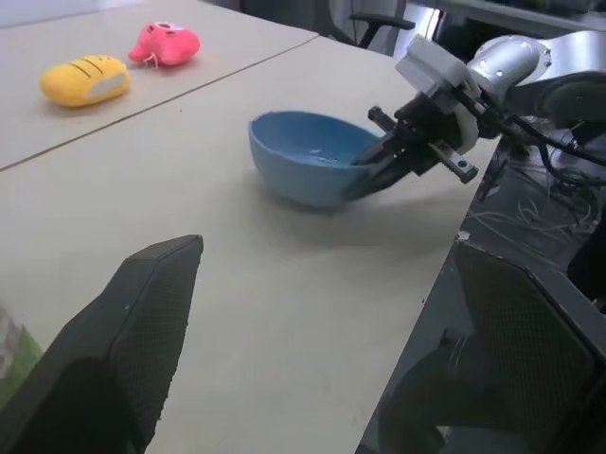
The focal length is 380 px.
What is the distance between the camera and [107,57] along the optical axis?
441 mm

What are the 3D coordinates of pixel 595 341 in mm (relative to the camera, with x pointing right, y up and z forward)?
(47, -18, 59)

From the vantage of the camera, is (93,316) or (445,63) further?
(445,63)

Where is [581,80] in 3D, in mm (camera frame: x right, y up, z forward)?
(206, 109, 271)

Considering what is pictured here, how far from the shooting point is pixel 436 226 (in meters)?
0.336

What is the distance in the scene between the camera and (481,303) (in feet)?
0.285

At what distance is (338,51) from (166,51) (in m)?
0.313

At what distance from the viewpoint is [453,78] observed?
260mm

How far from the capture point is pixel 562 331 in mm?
63

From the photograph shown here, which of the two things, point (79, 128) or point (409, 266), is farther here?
point (79, 128)

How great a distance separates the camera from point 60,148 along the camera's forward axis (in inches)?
14.71

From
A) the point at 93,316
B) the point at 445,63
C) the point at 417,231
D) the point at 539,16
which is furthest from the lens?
the point at 539,16

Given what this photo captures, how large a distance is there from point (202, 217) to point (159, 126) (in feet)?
0.550

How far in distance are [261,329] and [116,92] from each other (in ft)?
1.199

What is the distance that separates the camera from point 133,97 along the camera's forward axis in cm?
46.0

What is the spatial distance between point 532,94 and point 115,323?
13.09 inches

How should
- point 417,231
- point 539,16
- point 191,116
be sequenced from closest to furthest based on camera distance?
point 417,231
point 191,116
point 539,16

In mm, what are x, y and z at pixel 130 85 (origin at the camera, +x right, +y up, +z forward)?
(-226, 187, 483)

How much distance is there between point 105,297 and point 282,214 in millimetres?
264

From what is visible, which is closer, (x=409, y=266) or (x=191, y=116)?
(x=409, y=266)

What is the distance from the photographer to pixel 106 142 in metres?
0.388

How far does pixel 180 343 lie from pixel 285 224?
0.239 metres

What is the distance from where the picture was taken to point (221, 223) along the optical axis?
313 millimetres
